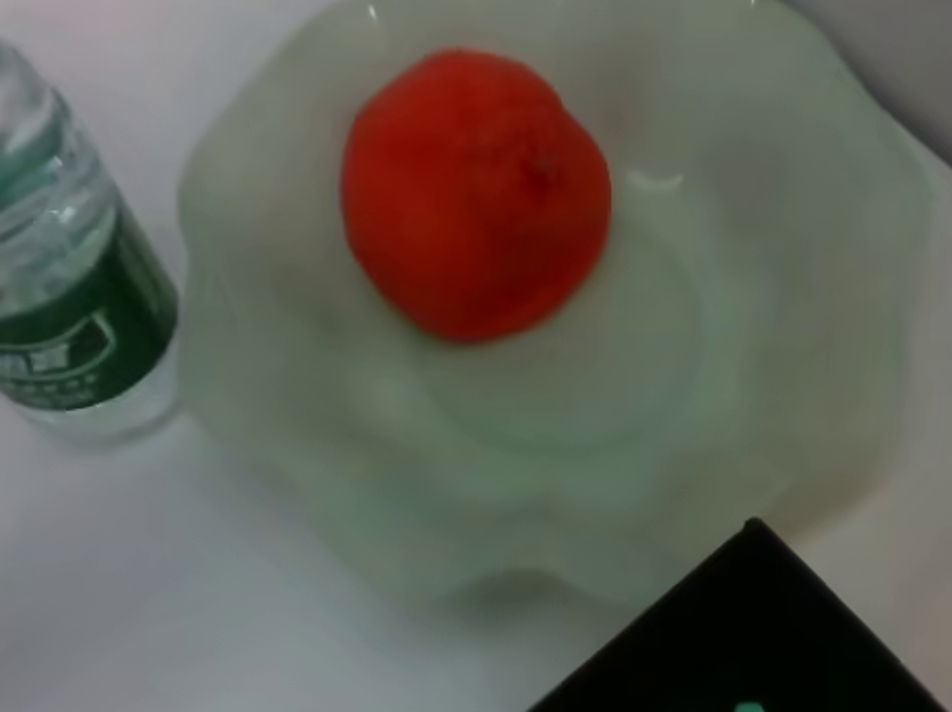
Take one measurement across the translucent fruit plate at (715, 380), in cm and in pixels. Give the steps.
True size ≈ 21.2 cm
Edges: (193, 267), (912, 281)
Size in the image = sqrt((912 - 193)^2 + (281 - 267)^2) = 719 px
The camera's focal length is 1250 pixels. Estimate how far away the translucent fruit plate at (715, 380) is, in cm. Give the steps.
Depth = focal length * true size / size in the image = 1250 * 21.2 / 719 = 36.9 cm
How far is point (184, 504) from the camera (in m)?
0.383
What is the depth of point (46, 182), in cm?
29.9
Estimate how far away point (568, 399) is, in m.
0.394
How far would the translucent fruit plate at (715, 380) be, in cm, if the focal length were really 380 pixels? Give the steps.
Depth = focal length * true size / size in the image = 380 * 21.2 / 719 = 11.2 cm
